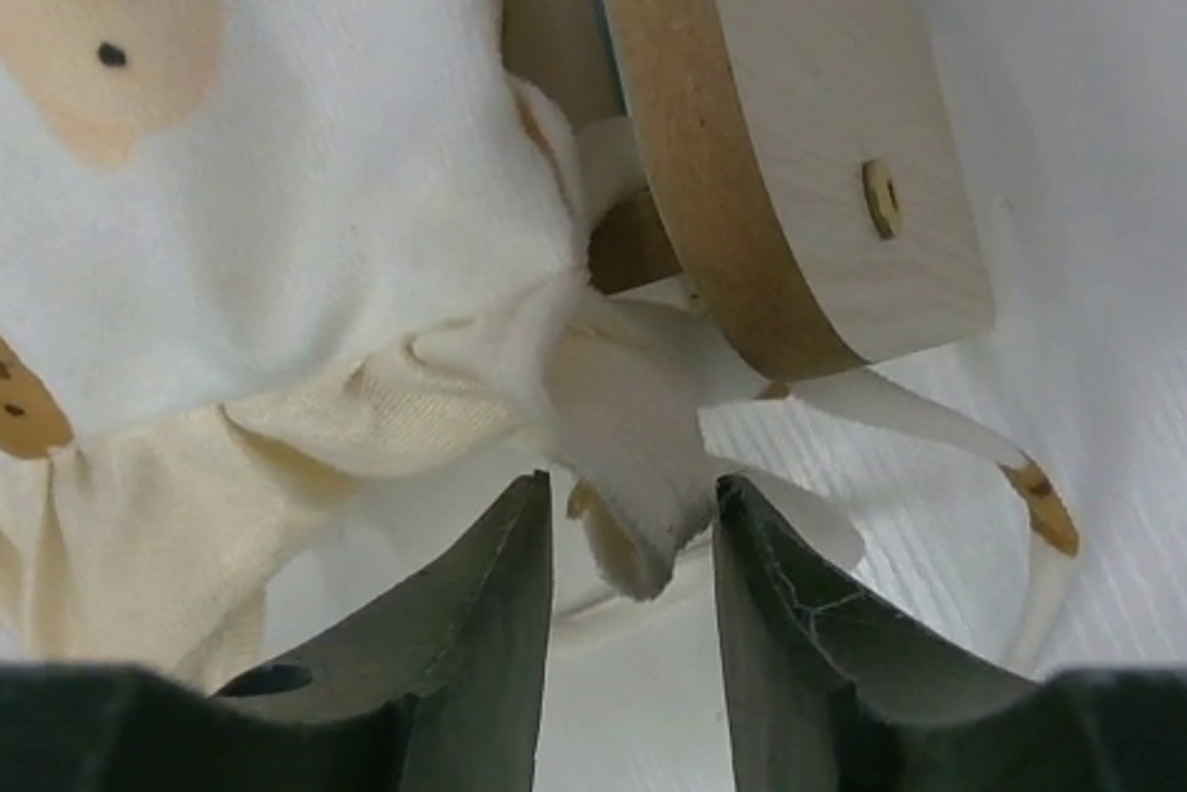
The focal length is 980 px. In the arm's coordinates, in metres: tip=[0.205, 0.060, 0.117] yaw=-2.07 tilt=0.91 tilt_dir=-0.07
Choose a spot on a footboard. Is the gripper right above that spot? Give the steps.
Footboard: pixel (758, 108)
Going straight down, the gripper lands at: (837, 417)
Error right in the picture ≈ 0.032 m, after correcting for the viewing angle (in raw pixels, the point is left of the landing spot)
Error up in the picture ≈ 0.049 m
Picture right, in the arm's axes = (cos(yaw), sin(yaw)) = (cos(-2.07), sin(-2.07)) = (-0.479, -0.878)
Picture up, in the arm's axes = (-sin(yaw), cos(yaw)) = (0.878, -0.479)
Move = error right * picture right + error up * picture up = 0.032 * (-0.479, -0.878) + 0.049 * (0.878, -0.479) = (0.028, -0.052) m
New position = tip + move = (0.205, 0.060) + (0.028, -0.052) = (0.233, 0.008) m
Length of the move = sqrt(0.028^2 + (-0.052)^2) = 0.059 m
Lined up (within 0.02 m)? 0.059 >= 0.02, so no
